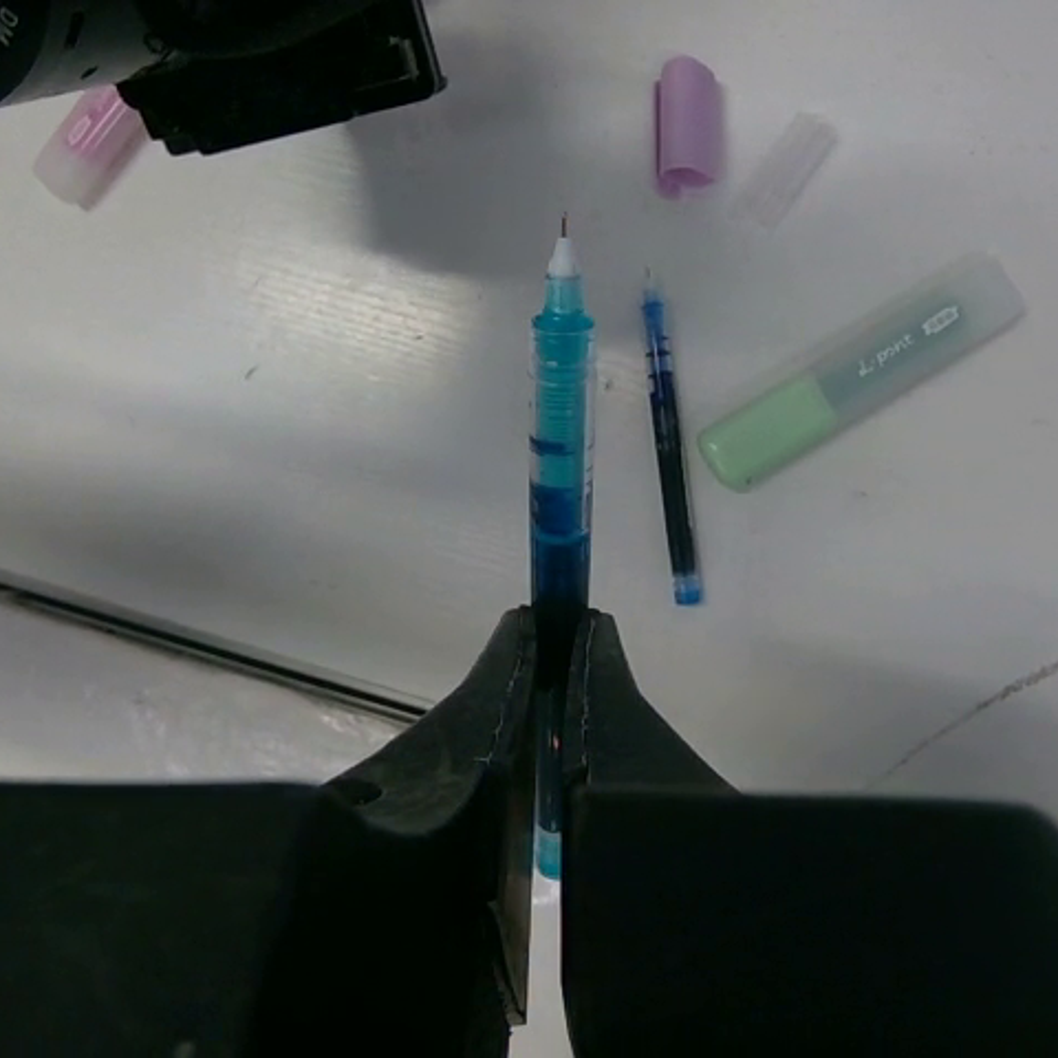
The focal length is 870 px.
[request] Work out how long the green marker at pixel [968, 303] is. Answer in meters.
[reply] It's 0.121 m long.
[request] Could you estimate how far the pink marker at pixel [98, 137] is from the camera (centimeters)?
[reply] Somewhere near 34.0 cm.
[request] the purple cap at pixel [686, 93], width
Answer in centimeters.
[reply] I'd say 2.4 cm.
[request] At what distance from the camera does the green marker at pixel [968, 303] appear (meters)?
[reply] Around 0.295 m.
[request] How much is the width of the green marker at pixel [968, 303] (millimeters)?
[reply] That'd be about 32 mm.
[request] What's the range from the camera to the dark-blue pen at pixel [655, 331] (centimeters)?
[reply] Maybe 31.4 cm.
